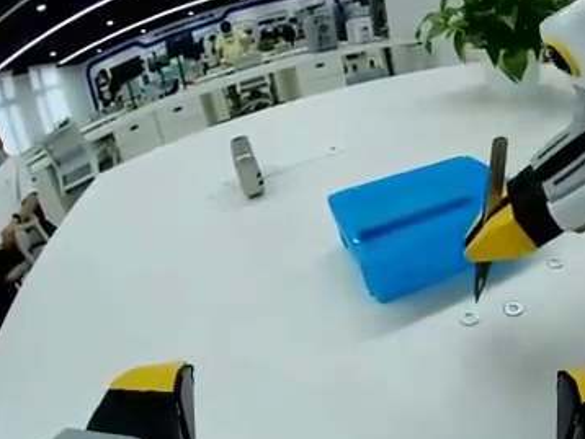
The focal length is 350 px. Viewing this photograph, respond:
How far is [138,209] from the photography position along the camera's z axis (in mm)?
629

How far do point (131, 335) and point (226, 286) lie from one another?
12.3cm

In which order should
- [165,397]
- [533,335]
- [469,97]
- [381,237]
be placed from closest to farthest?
[165,397], [533,335], [381,237], [469,97]

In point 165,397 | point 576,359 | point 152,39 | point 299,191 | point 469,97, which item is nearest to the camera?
point 165,397

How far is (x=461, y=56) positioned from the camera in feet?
2.236

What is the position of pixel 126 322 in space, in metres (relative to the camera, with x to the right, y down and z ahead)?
(-0.195, 0.115, 0.350)

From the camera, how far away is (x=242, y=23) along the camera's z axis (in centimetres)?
491.6

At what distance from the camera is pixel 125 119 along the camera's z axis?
241.0 centimetres

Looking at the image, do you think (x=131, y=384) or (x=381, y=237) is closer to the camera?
(x=131, y=384)

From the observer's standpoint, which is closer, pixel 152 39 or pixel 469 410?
pixel 469 410

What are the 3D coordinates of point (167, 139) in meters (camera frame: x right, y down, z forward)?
(-0.996, -0.591, 2.511)

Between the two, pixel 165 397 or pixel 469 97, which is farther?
pixel 469 97

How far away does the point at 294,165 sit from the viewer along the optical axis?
1.930 feet

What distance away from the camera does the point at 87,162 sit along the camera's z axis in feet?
7.729

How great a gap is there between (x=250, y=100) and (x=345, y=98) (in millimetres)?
4234

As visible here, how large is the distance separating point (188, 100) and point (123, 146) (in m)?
0.633

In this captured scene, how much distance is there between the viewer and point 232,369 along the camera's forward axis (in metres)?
0.261

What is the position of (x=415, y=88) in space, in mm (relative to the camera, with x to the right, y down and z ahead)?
(335, -371, 874)

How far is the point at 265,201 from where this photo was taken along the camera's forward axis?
0.501 metres

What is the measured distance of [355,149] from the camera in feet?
1.913

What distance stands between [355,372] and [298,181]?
34.3 centimetres

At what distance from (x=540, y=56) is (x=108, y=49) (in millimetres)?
6580

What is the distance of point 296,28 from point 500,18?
521.9cm
